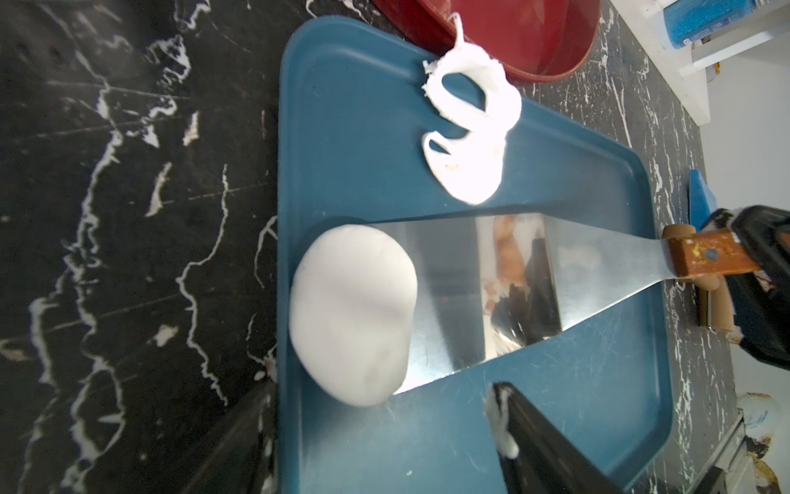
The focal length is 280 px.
Q1. Tell me if the blue tray at pixel [358, 114] is up or down from the small round white dumpling wrapper in this photo.
A1. Up

Q2. Based on the photo, is the small round white dumpling wrapper too wide to grip with fingers that open to 0.1 m? (Y/N)
A2. N

